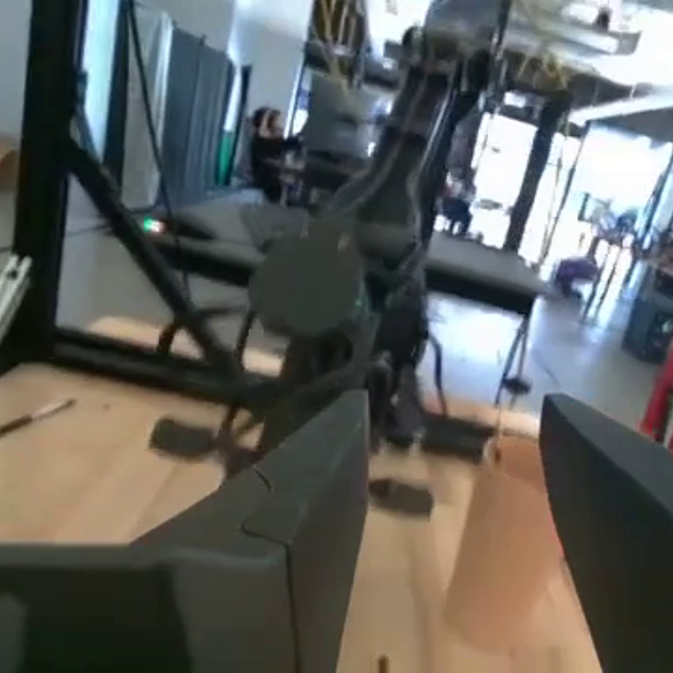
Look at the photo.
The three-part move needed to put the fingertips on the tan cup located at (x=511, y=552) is 55 mm right, 208 mm down and 219 mm forward.
